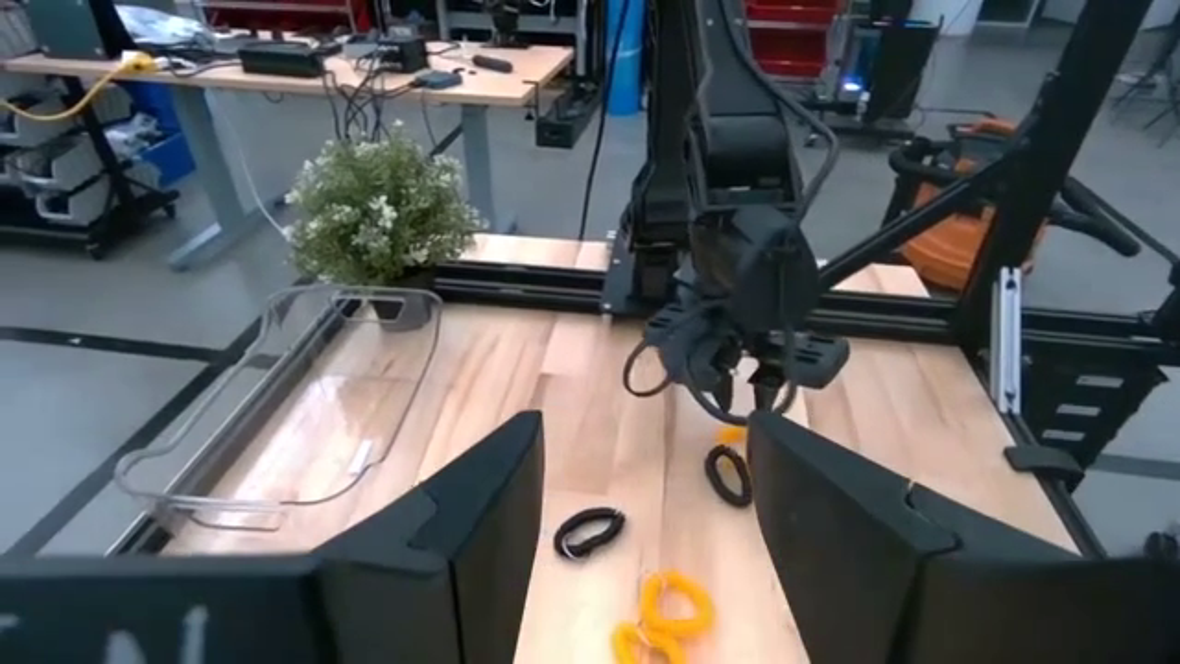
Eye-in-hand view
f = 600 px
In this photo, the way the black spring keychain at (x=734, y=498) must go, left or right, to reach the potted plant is left.
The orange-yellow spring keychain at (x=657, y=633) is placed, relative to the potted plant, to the right in this shot.
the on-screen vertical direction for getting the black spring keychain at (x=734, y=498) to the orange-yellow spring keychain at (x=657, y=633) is down
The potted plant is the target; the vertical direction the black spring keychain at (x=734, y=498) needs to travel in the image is up.
